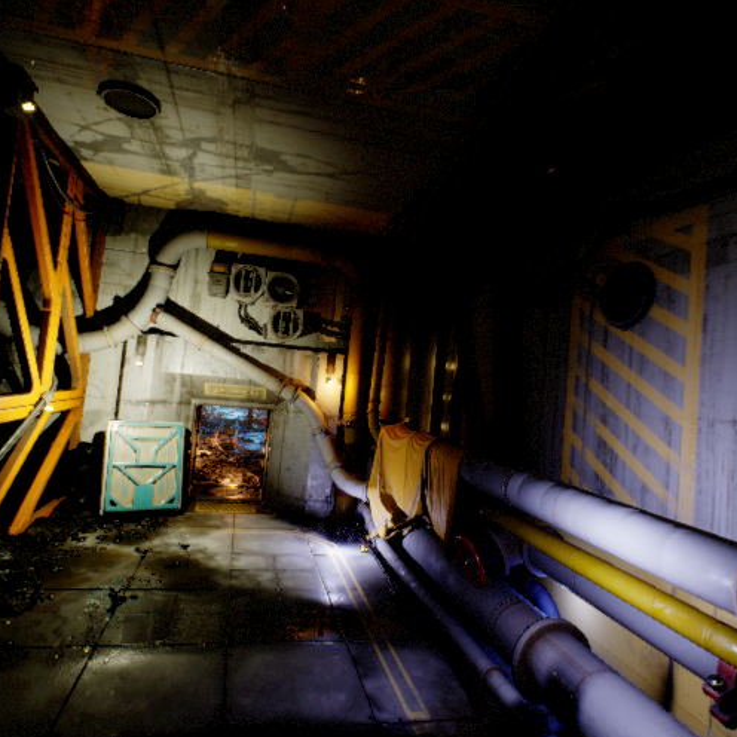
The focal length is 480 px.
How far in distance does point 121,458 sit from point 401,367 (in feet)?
22.0

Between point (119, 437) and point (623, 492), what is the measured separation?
31.2 ft

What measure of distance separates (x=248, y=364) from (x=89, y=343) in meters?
3.46

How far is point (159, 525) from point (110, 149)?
742 cm

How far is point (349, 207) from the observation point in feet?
33.7

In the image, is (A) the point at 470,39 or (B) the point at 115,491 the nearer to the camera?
(A) the point at 470,39

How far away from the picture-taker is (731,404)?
4.82m

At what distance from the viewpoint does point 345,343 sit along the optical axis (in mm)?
12439

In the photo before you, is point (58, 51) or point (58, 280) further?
point (58, 280)

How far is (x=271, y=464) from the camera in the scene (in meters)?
12.2

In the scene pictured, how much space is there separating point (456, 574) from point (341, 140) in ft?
22.8

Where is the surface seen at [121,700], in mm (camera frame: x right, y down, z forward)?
(-2461, 3287, 4686)

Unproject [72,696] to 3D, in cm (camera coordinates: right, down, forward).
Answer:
(-295, 324, 466)

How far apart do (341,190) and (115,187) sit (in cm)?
513

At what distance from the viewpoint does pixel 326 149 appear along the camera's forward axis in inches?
306

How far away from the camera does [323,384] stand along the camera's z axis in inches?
466

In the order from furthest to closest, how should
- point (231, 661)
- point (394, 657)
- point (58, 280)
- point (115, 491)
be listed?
1. point (115, 491)
2. point (58, 280)
3. point (394, 657)
4. point (231, 661)

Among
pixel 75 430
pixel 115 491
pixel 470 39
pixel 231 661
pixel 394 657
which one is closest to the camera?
pixel 470 39

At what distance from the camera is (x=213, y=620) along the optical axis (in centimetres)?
639

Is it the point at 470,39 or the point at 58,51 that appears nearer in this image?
the point at 470,39

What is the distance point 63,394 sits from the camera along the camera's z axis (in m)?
9.40

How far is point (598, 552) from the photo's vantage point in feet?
20.7

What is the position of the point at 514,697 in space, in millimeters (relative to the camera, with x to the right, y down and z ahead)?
(1476, 3349, 5031)
